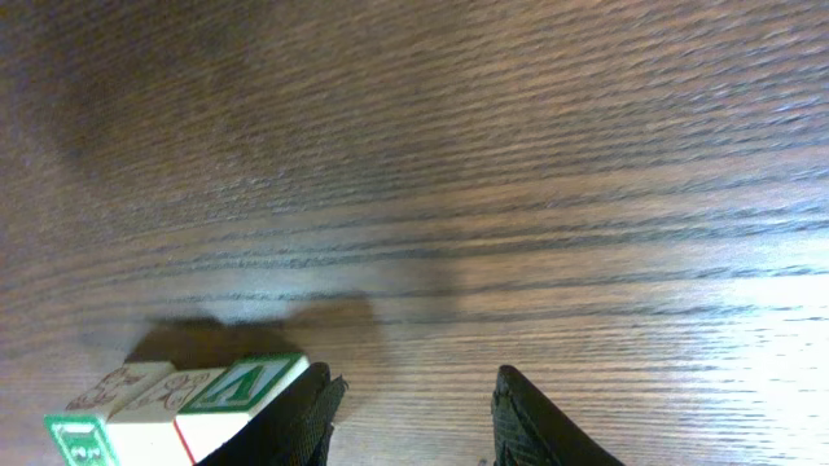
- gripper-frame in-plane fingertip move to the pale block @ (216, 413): left by 5 cm, down by 2 cm
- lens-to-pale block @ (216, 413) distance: 12 cm
